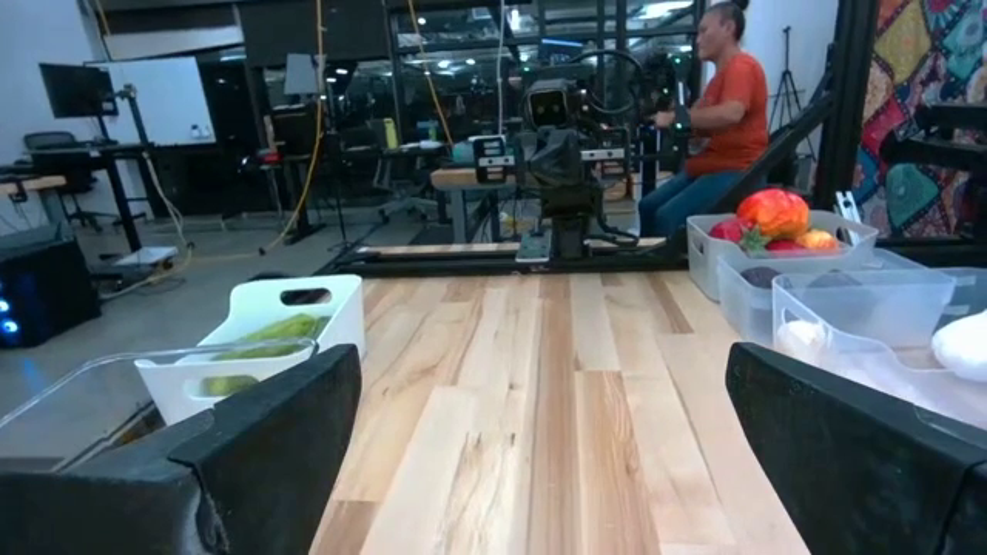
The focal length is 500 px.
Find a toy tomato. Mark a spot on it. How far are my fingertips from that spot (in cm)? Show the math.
Where the fingertips would meet: at (544, 370), depth ≈ 11.0 cm
Toy tomato: at (773, 208), depth ≈ 58.8 cm
Ahead = object depth − fingertip depth = 58.8 − 11.0 = 47.8 cm
Right of the fingertips ≈ 31.5 cm
Down from the fingertips ≈ -10.7 cm
Total distance = √(ahead² + right² + down²) = √(47.8² + 31.5² + (-10.7)²) = 58.2 cm
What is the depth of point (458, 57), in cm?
385.1
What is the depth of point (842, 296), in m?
0.466
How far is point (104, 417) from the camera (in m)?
0.382
